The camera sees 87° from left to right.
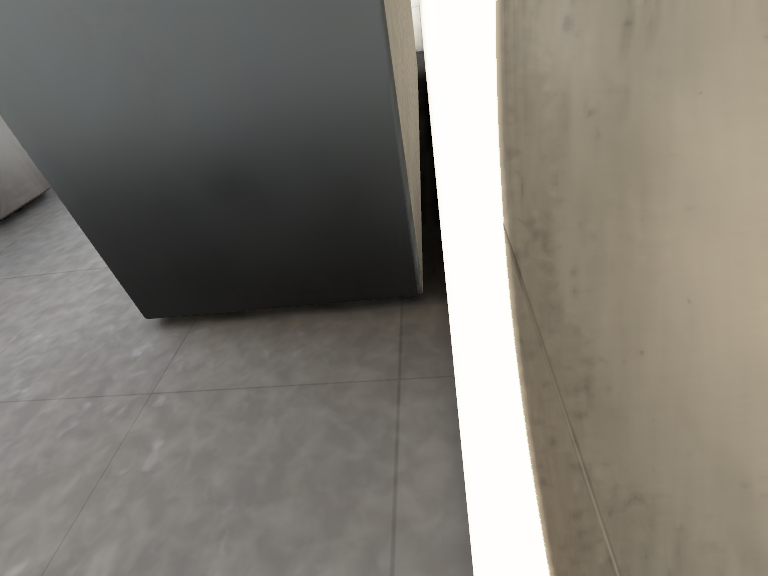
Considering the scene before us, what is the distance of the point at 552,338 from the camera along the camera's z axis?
1.097 feet

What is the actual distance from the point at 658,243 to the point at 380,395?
2.009 feet

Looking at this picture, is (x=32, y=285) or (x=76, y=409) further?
(x=32, y=285)

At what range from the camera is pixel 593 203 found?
0.722 feet

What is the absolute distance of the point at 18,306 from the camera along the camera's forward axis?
3.846ft

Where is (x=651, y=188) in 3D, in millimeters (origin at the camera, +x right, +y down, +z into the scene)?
(104, -39, 160)

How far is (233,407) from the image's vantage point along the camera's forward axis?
756 mm

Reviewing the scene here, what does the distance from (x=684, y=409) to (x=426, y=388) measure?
584 mm

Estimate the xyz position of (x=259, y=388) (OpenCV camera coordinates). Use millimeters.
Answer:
(-238, 192, 782)

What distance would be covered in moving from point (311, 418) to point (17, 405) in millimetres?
657

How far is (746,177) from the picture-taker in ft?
0.36

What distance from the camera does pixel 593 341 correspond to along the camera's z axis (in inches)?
9.43

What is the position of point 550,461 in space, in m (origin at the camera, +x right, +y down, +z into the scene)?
(0.156, 0.163, 0.384)

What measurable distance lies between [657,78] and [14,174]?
2391 millimetres

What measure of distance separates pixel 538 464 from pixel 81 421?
832mm

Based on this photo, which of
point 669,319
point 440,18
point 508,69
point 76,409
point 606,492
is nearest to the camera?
point 440,18

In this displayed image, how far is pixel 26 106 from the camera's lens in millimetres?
673

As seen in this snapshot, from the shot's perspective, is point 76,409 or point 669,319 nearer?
point 669,319

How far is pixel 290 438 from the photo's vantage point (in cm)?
68.5

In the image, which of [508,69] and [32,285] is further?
[32,285]

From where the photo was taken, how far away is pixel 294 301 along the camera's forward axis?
91.0cm

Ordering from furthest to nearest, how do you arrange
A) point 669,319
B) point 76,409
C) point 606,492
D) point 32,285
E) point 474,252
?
point 32,285 → point 76,409 → point 606,492 → point 669,319 → point 474,252

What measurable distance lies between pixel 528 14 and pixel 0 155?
2256 mm
